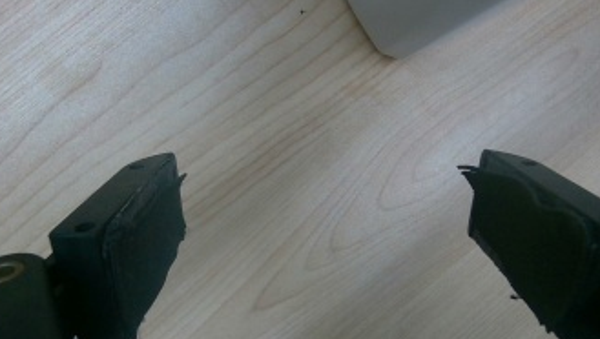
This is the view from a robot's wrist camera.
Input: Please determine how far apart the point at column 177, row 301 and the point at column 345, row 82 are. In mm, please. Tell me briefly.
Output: Roughly 129 mm in a straight line.
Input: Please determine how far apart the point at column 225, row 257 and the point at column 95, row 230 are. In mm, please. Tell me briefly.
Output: Roughly 119 mm in a straight line.
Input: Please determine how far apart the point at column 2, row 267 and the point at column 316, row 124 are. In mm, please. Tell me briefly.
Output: Roughly 137 mm in a straight line.
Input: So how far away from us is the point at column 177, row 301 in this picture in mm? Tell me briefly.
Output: Depth: 183 mm.
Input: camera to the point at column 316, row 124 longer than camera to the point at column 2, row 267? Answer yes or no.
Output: Yes.
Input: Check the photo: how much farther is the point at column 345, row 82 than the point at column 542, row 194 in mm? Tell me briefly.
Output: My estimate is 105 mm.
